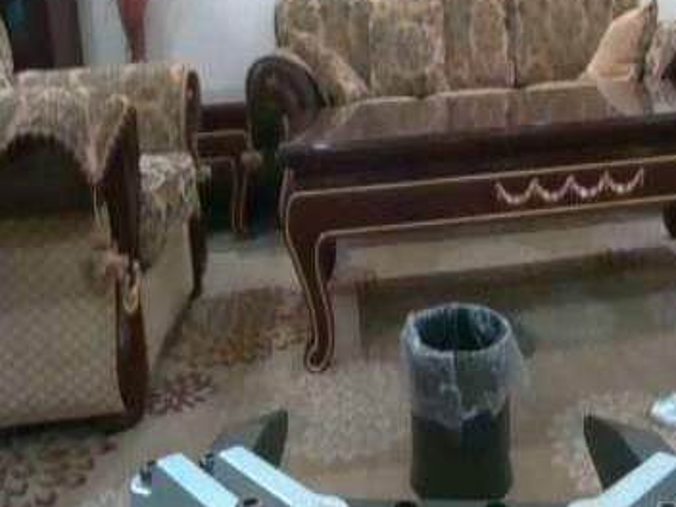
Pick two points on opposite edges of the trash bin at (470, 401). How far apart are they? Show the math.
True size ≈ 19.4 cm
Opposite edges: (411, 401), (507, 401)
Size in pixels = 507 - 411 = 96 px
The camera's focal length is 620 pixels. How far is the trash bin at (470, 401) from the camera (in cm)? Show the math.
Depth = focal length · true size / size in pixels = 620 · 19.4 / 96 = 125.3 cm
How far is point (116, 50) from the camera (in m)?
3.43
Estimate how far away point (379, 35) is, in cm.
325.4
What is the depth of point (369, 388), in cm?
172.2
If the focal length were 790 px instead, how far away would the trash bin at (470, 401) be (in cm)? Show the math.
Depth = focal length · true size / size in pixels = 790 · 19.4 / 96 = 159.6 cm
